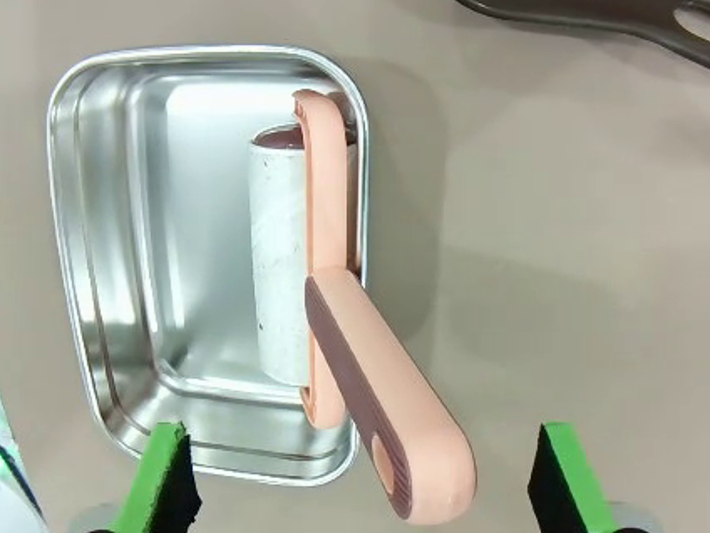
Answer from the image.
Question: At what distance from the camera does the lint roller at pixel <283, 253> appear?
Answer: 9.0 in from the camera.

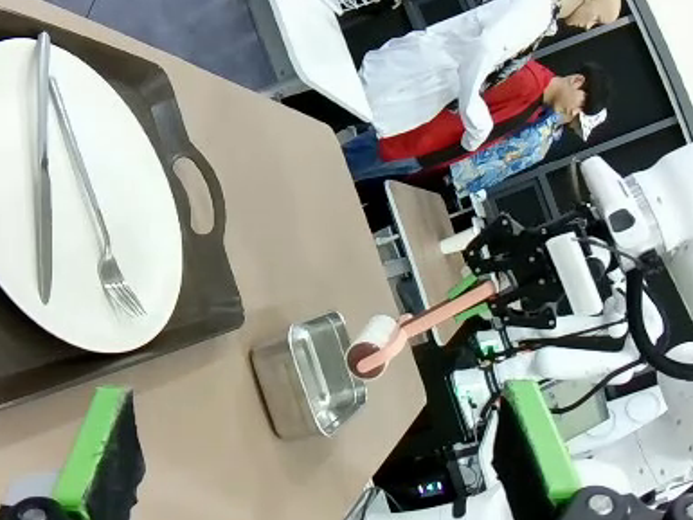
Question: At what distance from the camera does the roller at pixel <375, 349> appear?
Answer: 26.7 in from the camera.

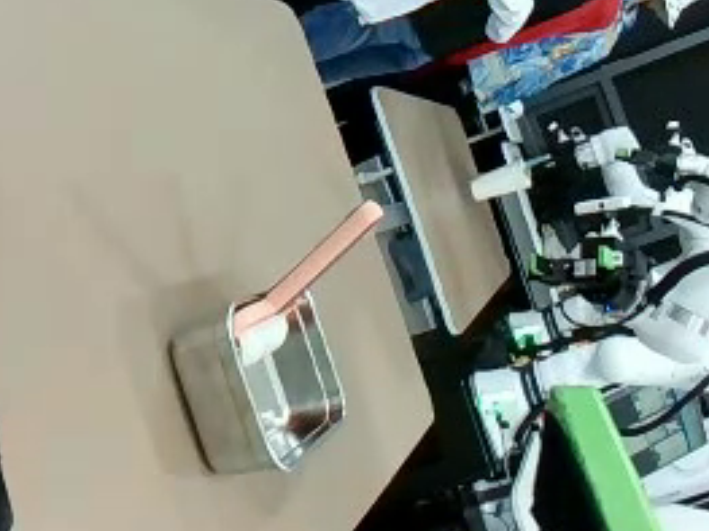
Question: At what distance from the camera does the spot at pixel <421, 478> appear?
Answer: 85.4 in from the camera.

